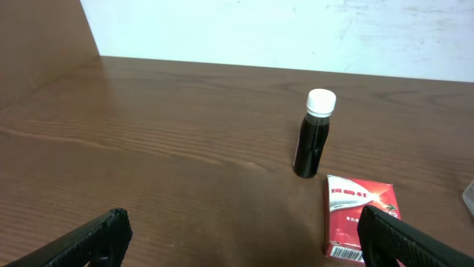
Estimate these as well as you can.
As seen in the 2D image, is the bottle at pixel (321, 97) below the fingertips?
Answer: No.
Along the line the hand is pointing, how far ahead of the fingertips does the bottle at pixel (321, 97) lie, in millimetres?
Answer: 173 mm.
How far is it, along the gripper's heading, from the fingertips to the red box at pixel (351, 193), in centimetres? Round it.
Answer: 13 cm.
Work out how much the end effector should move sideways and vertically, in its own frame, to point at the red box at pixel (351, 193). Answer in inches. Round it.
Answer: Right 5 in, down 4 in.
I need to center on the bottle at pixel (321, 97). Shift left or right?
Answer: Right.
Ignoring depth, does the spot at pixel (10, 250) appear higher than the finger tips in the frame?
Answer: No.
